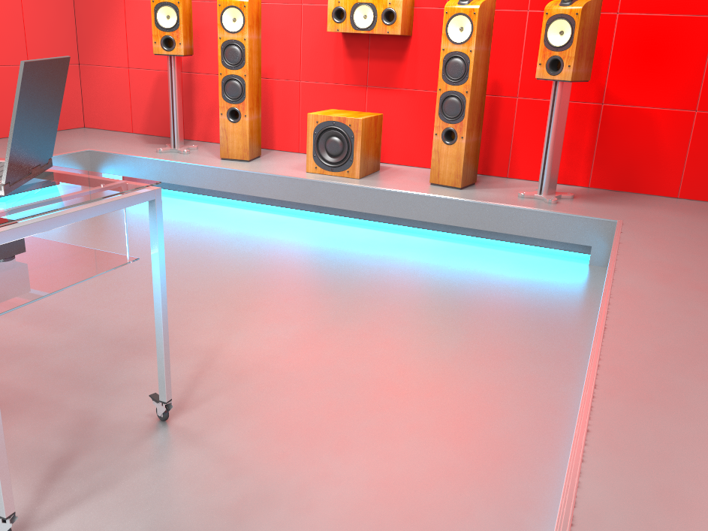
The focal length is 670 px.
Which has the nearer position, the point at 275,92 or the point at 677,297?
the point at 677,297

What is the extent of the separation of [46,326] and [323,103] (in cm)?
273

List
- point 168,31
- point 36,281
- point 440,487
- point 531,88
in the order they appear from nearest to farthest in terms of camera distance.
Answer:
point 36,281 < point 440,487 < point 531,88 < point 168,31

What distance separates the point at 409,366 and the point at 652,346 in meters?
0.77

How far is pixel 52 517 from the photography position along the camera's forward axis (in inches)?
58.8

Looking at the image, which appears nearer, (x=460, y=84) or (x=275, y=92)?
(x=460, y=84)

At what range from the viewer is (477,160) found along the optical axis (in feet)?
13.0

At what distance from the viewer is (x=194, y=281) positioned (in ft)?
9.69

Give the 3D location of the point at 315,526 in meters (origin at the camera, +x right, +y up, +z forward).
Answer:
(-0.09, -0.59, 1.51)

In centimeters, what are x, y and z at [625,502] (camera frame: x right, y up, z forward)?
(51, -45, 125)

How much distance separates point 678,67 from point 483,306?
201 cm

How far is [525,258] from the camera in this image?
3.50 metres

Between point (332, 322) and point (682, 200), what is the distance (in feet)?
8.04

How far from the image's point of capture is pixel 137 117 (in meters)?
5.28

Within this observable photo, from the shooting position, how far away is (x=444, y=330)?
8.43 feet

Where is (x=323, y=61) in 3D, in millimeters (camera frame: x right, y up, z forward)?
(-204, 1389, 4542)

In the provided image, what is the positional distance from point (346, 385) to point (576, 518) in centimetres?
102

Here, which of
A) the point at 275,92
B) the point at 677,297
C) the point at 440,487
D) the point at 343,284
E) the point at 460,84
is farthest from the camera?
the point at 275,92

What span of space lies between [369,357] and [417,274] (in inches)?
36.6

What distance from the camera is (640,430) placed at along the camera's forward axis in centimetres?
149

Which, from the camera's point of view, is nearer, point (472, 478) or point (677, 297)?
point (472, 478)

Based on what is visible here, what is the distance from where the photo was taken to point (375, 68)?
4415 mm

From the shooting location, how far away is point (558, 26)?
3.44 m
